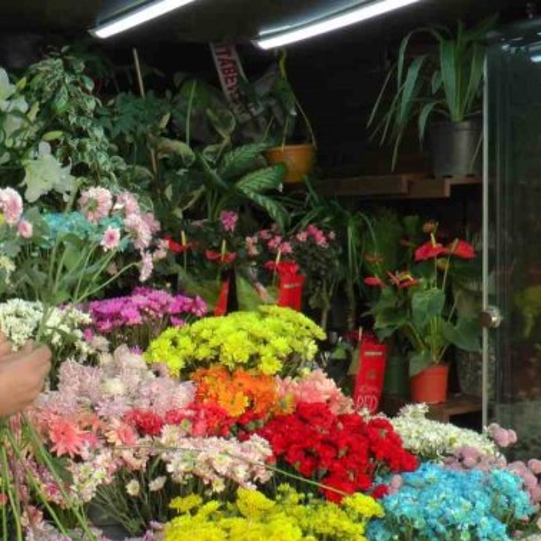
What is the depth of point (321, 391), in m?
3.072
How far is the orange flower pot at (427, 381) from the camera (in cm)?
462.5
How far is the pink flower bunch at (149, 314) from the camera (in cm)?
343.8
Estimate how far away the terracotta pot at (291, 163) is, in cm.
495.7
